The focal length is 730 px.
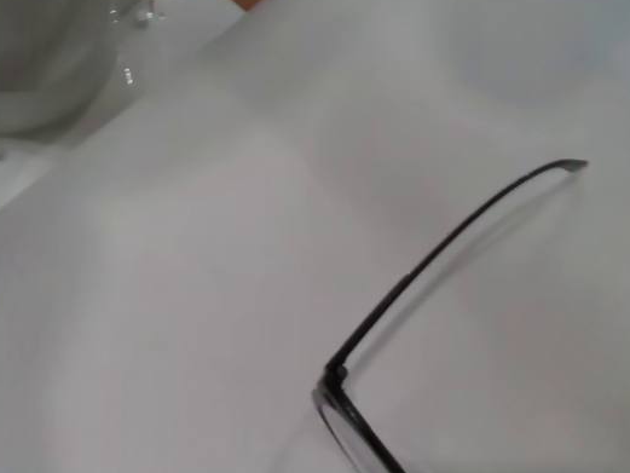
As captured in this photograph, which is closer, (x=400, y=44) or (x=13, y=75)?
(x=400, y=44)

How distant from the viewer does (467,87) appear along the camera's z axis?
0.304m

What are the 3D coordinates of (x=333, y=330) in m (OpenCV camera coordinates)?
(0.007, 0.036, 0.281)

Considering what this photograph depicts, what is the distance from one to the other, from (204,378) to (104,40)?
0.517 meters

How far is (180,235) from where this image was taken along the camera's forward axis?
286 mm

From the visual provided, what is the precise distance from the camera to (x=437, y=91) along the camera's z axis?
304 mm

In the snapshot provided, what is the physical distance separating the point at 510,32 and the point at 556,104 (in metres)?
0.036

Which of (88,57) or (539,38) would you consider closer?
(539,38)

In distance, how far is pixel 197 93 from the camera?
291 millimetres

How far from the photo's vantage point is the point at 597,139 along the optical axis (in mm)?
305

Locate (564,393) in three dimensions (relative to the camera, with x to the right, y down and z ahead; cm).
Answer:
(9.6, 6.0, 28.7)

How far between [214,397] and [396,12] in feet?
0.565

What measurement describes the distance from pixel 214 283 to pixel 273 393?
48 mm

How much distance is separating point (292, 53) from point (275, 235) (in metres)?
0.075

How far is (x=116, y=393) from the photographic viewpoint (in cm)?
26.5

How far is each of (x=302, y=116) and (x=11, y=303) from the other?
0.131 m

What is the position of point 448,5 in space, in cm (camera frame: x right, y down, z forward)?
(5.5, -9.6, 30.6)

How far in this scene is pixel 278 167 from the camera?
0.295 m

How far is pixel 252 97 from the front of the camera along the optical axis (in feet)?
0.964

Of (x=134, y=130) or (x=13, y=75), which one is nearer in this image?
(x=134, y=130)

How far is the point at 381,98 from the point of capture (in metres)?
0.302
